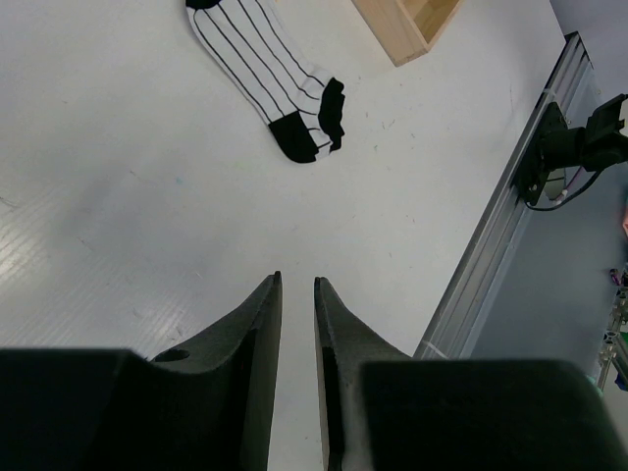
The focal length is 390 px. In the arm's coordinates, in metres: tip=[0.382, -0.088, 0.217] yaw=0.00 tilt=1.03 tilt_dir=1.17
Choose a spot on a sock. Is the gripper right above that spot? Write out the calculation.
Sock: at (295, 95)
Going straight down, the gripper lands at: (173, 263)
Error right in the image ≈ 0.111 m
Error up in the image ≈ 0.166 m
Image right, in the arm's axes = (cos(yaw), sin(yaw)) = (cos(0.00), sin(0.00)) = (1.000, 0.000)
Image up, in the arm's axes = (-sin(yaw), cos(yaw)) = (0.000, 1.000)
Move = error right × image right + error up × image up = 0.111 × (1.000, 0.000) + 0.166 × (0.000, 1.000) = (0.111, 0.166) m
New position = tip + move = (0.382, -0.088) + (0.111, 0.166) = (0.493, 0.078) m
Length of the move = √(0.111² + 0.166²) = 0.200 m
Lined up (within 0.02 m)? 0.200 ≥ 0.02, so no
